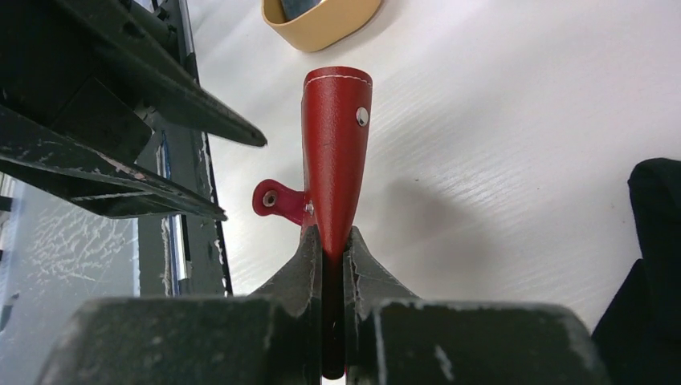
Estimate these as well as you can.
Would the gripper still be short of the silver stud at (x=362, y=114) after advancing 4.5 centimeters in the direction it points?
A: No
B: Yes
A
In image terms, is the silver stud at (x=362, y=114) left of the end effector?
A: No
B: Yes
A
